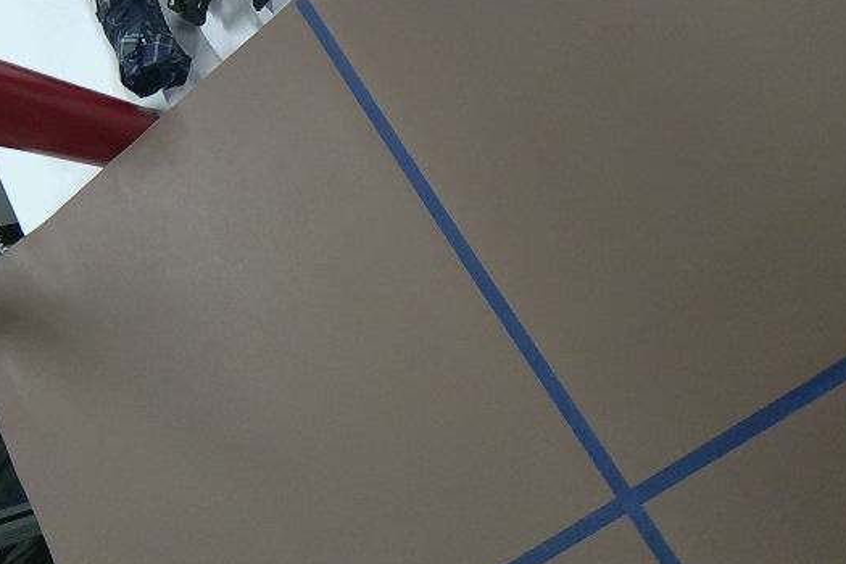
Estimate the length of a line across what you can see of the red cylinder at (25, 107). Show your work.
Physical size ≈ 6.0 cm
Endpoints: (13, 147), (36, 73)
Apparent size = sqrt((36 - 13)^2 + (147 - 73)^2) = 77 px
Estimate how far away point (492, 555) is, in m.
0.46
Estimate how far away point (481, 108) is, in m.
0.49
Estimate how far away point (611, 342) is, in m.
0.45
